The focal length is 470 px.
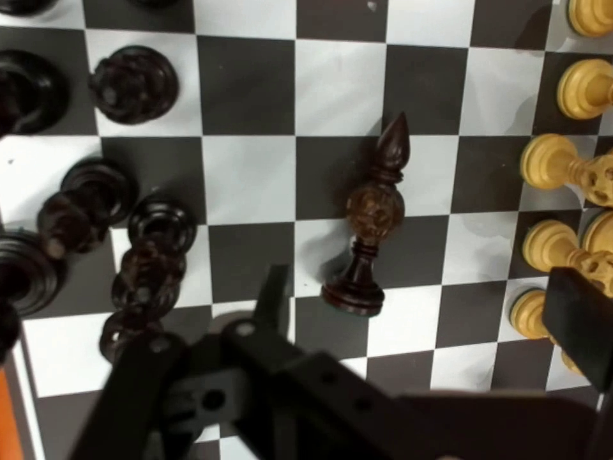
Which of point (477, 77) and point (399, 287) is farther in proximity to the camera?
point (399, 287)

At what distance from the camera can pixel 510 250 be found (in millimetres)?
248

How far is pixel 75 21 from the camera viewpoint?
0.18 metres

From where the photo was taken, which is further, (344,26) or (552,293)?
(344,26)

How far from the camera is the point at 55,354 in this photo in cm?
21.9

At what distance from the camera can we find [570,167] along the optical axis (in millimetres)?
208

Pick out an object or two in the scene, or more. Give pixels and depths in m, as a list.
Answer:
- light pawn (527, 314): 0.253 m

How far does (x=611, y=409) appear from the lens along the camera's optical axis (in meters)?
0.08

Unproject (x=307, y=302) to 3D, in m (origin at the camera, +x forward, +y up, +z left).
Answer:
(0.235, -0.036, -0.001)

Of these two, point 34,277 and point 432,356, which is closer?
point 34,277

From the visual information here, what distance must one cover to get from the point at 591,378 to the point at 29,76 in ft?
0.68

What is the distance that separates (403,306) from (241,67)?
0.14 meters

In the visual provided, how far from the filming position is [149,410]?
8.8 centimetres

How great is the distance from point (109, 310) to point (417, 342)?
0.16m

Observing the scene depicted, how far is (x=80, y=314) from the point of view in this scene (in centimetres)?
21.5

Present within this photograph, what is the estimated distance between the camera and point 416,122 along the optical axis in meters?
0.22

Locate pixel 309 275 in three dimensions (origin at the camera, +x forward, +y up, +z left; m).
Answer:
(0.231, -0.022, -0.002)

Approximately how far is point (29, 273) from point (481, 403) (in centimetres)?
17.6
